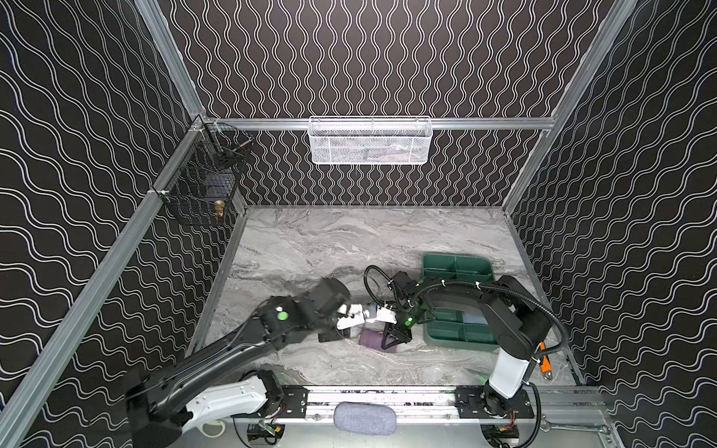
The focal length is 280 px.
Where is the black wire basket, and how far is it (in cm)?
(201, 183), 95.0 cm
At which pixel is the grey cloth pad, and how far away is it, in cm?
(356, 417), 71.3 cm
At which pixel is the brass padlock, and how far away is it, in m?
(219, 204), 0.835 m
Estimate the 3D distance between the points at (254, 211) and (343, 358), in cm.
73.9
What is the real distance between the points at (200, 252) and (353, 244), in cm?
54.2
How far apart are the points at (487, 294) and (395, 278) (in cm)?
29.7
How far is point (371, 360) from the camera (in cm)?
83.5
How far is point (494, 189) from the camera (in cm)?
119.8
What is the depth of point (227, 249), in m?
1.146
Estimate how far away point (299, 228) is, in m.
1.157
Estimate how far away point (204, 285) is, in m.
0.985
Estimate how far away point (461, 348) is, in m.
0.855
